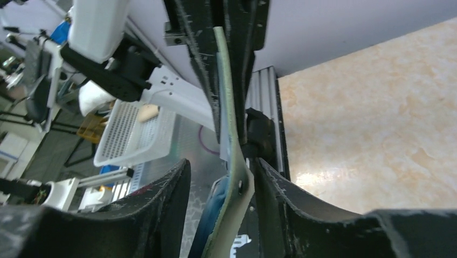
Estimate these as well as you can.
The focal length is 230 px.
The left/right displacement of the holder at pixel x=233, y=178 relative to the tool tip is 0.006 m to the right.
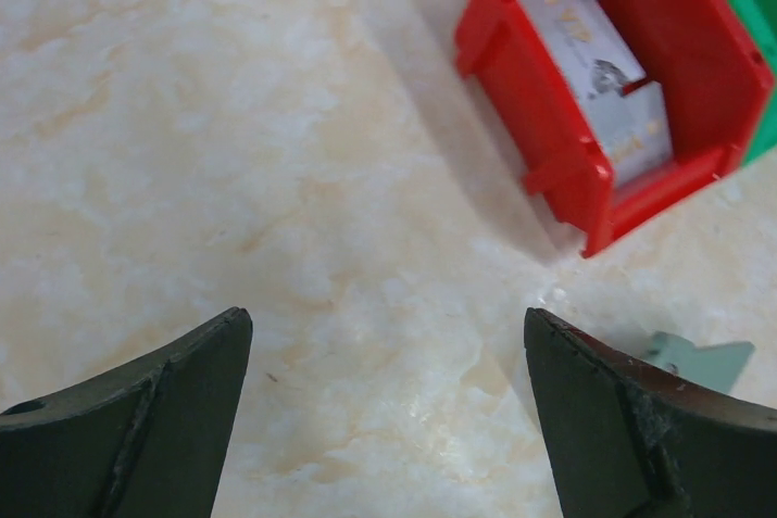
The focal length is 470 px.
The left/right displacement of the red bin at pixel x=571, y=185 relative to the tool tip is 0.104 m to the right.
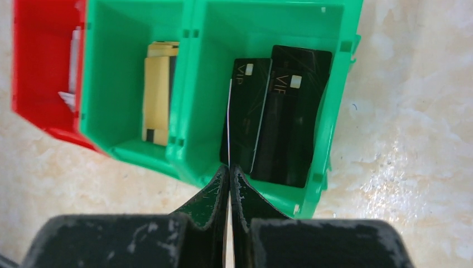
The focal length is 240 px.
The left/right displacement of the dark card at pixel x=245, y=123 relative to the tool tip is 0.012 m to the right.
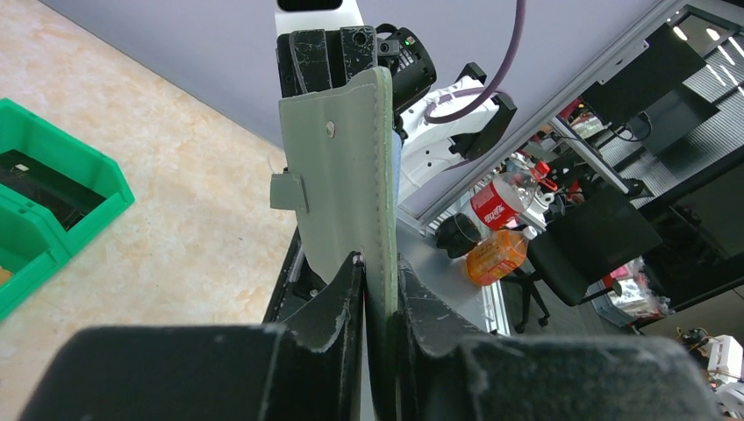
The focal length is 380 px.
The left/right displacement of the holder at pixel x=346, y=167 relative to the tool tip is 0.010 m to the left.
